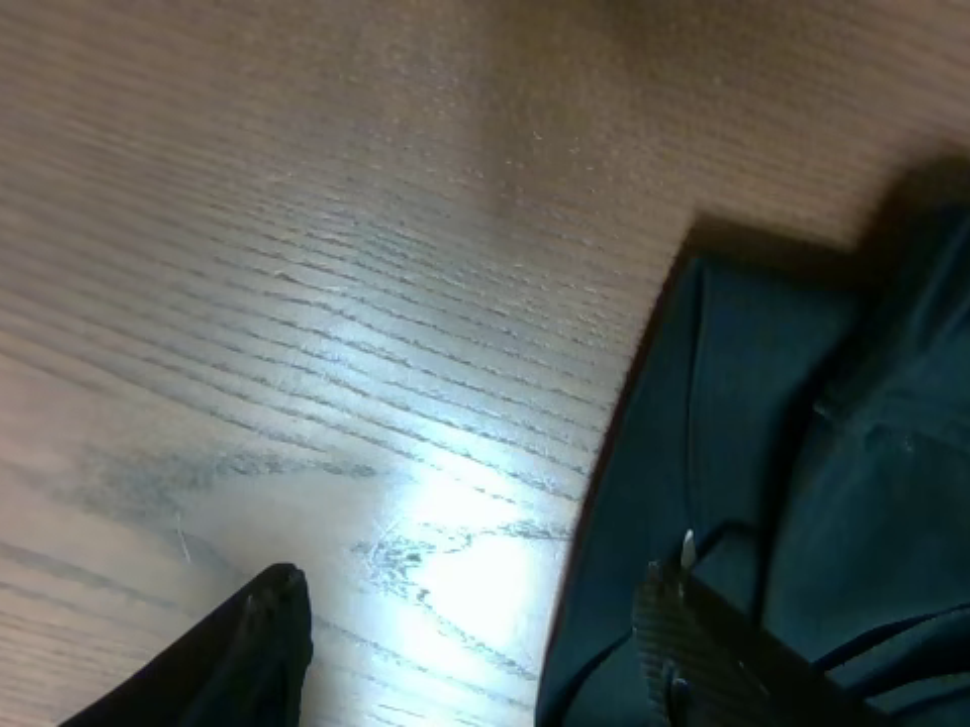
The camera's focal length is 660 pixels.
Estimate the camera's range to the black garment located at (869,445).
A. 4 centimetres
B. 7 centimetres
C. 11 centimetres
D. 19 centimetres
D
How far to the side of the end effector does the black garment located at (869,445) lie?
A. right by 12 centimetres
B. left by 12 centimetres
A
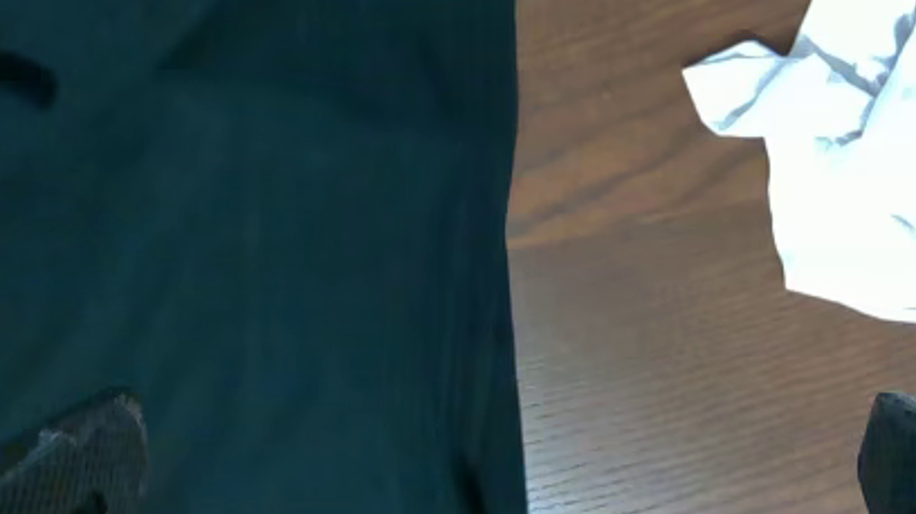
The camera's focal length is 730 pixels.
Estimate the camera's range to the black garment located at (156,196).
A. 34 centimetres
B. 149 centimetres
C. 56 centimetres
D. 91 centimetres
A
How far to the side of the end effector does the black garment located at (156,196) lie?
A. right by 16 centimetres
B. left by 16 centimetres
B
